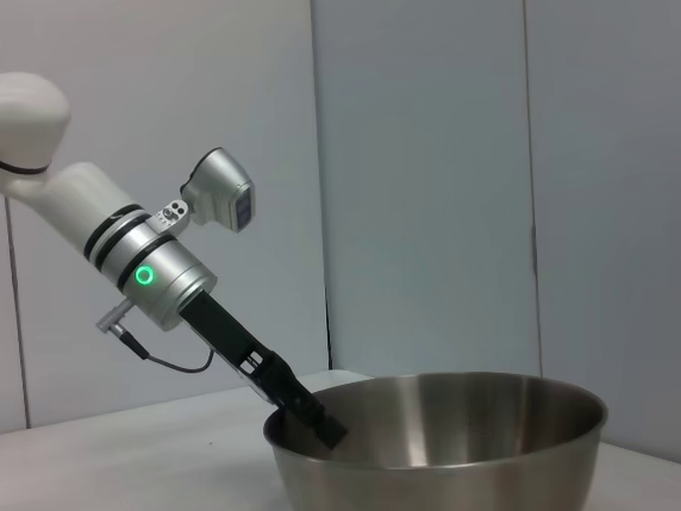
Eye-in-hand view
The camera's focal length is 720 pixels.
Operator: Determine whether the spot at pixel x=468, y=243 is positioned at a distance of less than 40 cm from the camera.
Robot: no
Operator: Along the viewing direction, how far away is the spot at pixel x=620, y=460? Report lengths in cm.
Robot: 63.2 cm
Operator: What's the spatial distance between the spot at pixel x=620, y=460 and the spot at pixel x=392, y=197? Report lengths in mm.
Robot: 416 mm
